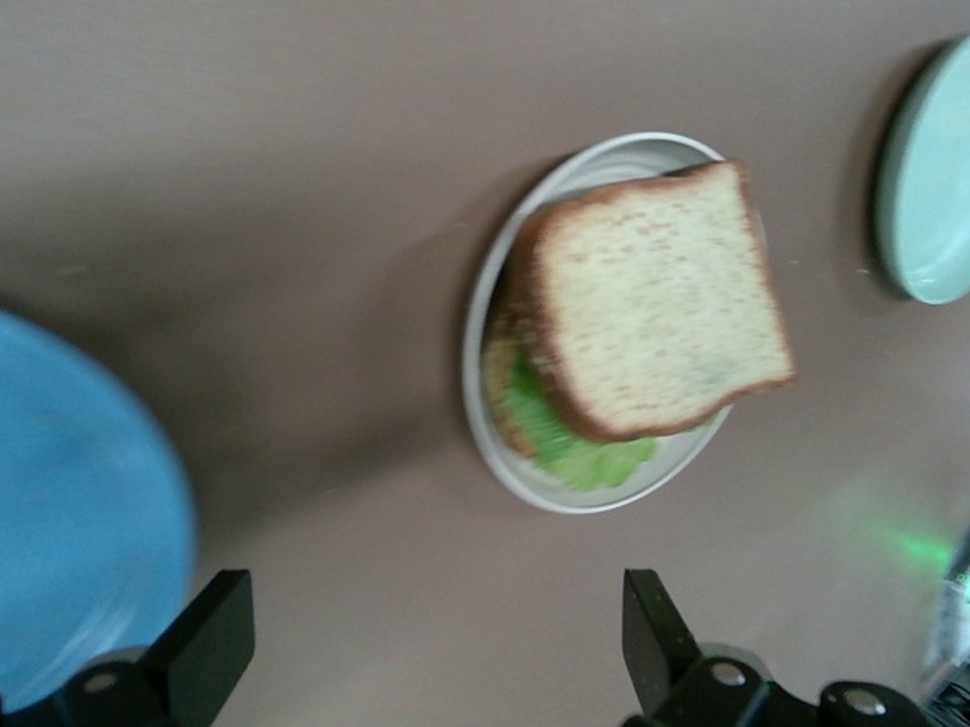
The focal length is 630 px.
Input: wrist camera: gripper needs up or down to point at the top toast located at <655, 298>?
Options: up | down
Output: up
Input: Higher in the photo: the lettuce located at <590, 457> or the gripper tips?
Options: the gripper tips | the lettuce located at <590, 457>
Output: the lettuce located at <590, 457>
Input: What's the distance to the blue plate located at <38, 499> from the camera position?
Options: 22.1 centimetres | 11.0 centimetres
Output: 22.1 centimetres
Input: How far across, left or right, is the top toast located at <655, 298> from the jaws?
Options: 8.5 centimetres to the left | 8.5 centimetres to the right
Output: 8.5 centimetres to the right
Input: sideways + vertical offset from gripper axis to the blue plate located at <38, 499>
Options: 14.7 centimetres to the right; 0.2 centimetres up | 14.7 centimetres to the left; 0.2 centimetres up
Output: 14.7 centimetres to the left; 0.2 centimetres up
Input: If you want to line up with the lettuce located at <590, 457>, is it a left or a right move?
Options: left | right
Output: right
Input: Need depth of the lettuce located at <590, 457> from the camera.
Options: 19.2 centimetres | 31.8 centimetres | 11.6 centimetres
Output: 31.8 centimetres
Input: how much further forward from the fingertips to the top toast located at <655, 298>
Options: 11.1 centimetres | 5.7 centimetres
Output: 11.1 centimetres
